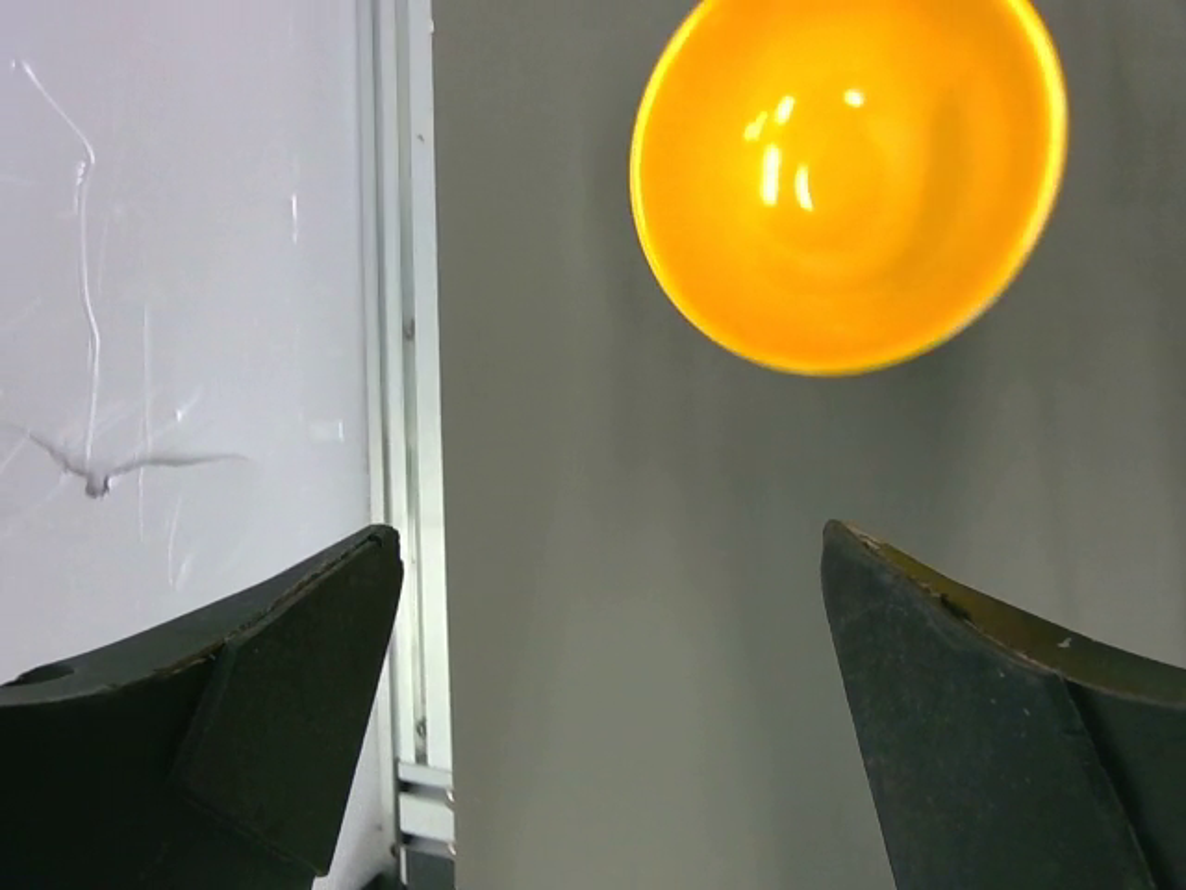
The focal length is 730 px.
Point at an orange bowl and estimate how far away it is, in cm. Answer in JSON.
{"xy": [845, 162], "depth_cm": 21.5}
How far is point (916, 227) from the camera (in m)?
0.210
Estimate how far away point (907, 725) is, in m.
0.105
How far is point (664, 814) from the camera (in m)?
0.323
